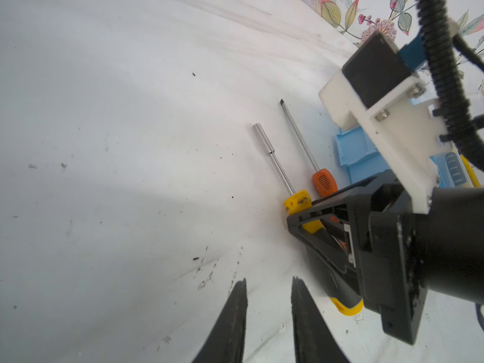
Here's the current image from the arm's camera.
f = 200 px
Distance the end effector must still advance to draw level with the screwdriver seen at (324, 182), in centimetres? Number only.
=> 14.1
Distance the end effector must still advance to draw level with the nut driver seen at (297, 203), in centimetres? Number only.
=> 10.3
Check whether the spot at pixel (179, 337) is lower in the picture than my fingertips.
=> yes
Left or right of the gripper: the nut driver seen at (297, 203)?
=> right
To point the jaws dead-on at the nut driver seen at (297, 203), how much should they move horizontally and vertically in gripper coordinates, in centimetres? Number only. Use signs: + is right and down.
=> (2.8, 2.2)
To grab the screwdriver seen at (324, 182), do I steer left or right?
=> right
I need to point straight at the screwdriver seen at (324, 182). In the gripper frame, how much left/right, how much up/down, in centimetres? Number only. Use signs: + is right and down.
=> (6.3, 2.2)
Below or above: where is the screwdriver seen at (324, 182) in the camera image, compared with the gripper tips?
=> above
